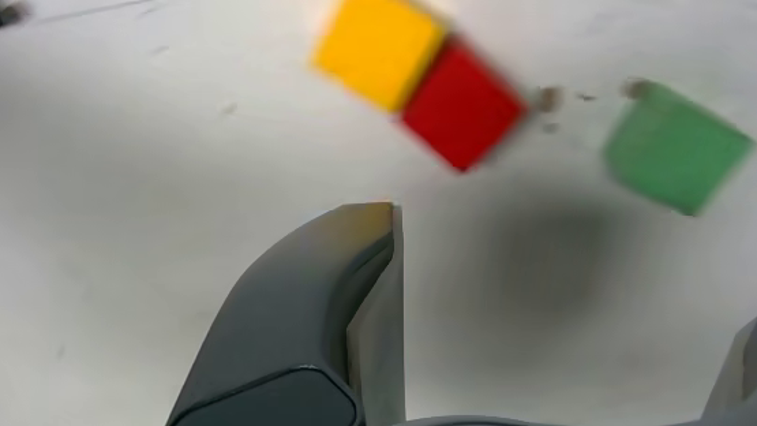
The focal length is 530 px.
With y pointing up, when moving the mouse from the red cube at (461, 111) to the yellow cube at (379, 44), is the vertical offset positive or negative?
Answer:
positive
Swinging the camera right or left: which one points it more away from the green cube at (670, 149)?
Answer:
left
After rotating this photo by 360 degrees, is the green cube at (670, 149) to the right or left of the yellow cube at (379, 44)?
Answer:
right
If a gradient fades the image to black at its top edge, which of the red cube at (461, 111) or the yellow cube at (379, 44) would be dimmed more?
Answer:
the yellow cube
